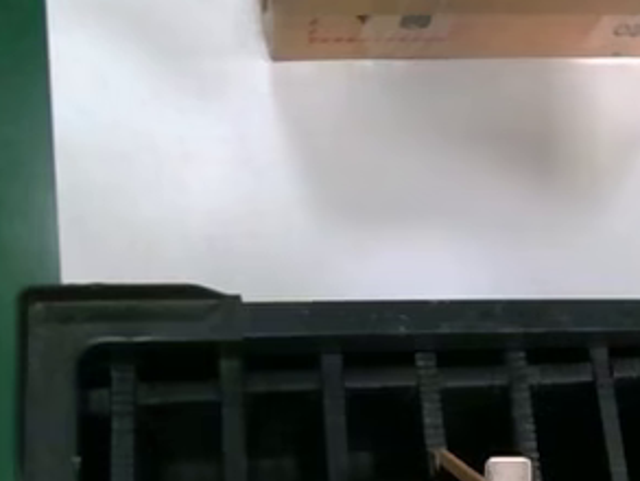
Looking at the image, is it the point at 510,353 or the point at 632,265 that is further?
the point at 632,265

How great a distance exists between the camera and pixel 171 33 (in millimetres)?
558

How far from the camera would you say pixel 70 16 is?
0.555 metres

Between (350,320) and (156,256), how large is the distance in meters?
0.188

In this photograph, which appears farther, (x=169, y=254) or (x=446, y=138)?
(x=446, y=138)

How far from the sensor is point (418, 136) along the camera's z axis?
0.546m

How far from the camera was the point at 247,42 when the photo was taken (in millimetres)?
561

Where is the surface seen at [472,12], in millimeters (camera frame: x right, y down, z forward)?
(93, -137, 528)

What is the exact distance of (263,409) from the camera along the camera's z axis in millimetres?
361

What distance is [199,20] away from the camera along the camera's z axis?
56.4 cm

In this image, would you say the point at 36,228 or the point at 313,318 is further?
the point at 36,228

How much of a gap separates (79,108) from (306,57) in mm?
137

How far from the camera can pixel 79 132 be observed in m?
0.523

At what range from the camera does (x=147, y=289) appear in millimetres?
327

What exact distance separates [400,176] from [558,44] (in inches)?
5.66

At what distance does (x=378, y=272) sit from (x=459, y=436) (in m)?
0.150

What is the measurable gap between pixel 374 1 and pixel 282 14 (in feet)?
0.173

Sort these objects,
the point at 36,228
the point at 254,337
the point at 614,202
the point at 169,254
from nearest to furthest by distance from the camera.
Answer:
the point at 254,337, the point at 169,254, the point at 614,202, the point at 36,228

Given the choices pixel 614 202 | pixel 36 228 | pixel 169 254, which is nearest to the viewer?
pixel 169 254

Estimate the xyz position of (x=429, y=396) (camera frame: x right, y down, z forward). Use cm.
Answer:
(4.4, 6.4, 34.4)

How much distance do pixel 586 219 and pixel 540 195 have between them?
0.033 meters

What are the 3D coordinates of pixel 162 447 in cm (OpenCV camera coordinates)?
(-6.8, 9.0, 37.8)

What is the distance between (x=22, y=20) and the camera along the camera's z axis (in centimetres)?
134.7
